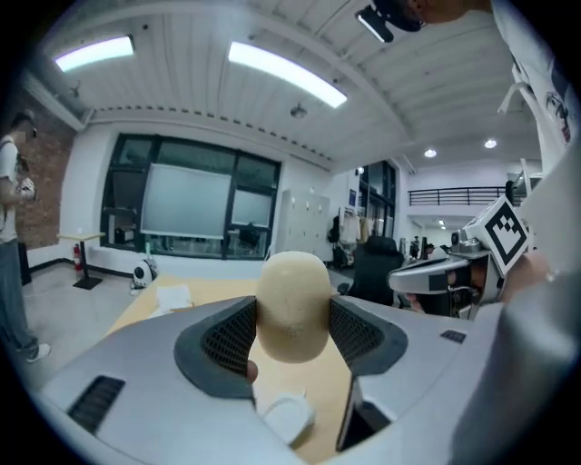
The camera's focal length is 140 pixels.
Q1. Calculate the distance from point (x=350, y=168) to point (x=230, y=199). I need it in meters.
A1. Somewhere around 2.62 m.

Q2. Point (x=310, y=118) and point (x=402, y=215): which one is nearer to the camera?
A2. Point (x=310, y=118) is closer.

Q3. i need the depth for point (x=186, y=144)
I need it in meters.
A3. 1.98 m, roughly.

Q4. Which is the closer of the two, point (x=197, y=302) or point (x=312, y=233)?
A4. It looks like point (x=197, y=302) is nearer.

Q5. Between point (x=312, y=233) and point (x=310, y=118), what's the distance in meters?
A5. Close to 1.98 m.

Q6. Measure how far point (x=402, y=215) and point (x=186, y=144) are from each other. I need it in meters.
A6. The distance is about 8.45 m.

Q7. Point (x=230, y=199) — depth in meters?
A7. I'd estimate 2.48 m.

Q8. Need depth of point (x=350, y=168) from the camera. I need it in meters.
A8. That's 2.73 m.

